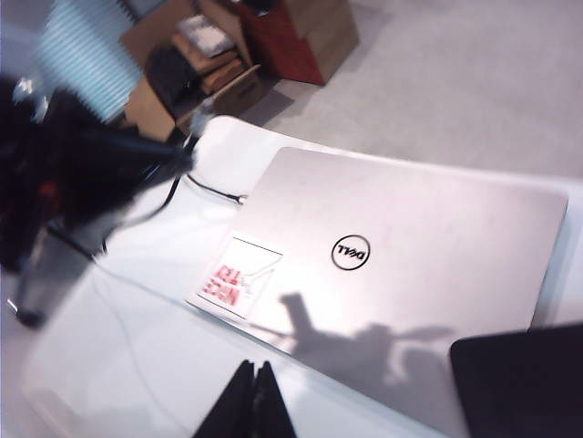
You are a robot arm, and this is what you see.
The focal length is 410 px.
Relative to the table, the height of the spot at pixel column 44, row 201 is 251 mm.
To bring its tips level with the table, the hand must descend 277 mm.
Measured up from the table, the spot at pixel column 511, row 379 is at 28 mm.
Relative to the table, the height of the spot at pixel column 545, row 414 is 25 mm.
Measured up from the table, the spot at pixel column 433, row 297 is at 18 mm.
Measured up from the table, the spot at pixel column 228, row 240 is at 19 mm.
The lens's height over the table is 366 mm.
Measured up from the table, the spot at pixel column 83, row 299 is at 0 mm.
